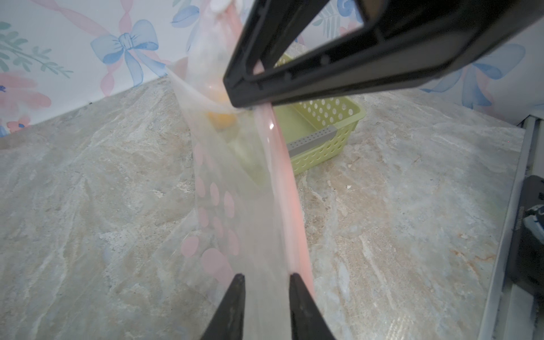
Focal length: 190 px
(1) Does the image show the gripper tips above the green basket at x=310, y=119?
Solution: no
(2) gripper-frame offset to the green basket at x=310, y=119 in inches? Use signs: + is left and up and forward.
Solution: (-3.4, 0.1, 13.1)
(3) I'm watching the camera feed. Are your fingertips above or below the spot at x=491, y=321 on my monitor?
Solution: above
